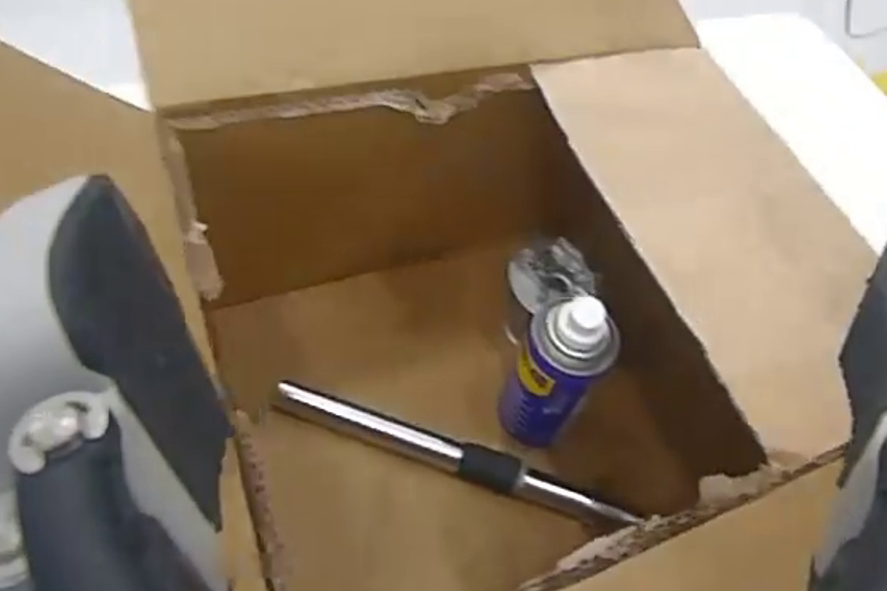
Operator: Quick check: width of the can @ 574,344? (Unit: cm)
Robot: 4 centimetres.
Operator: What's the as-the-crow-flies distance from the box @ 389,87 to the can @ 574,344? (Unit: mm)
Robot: 152 millimetres.
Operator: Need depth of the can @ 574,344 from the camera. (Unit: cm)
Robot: 36 centimetres.
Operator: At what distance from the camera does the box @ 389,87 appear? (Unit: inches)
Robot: 15 inches.
